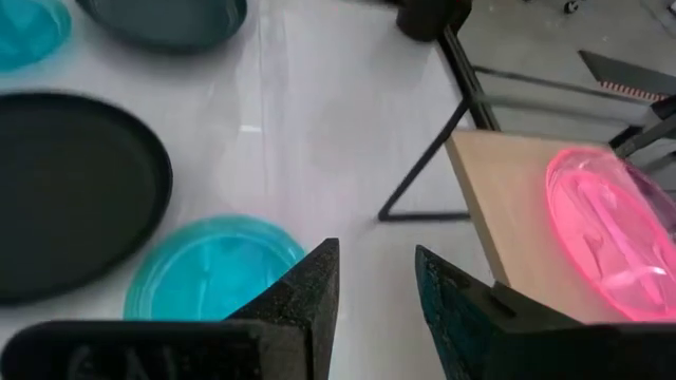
If we want the gripper farther from the pink plate at pixel (604, 200), do we nudge it right or left?
Options: left | right
left
To get to the black plate at pixel (86, 165) in this view, which way must the pink plate at pixel (604, 200) slide, left or right?
Options: right | left
left
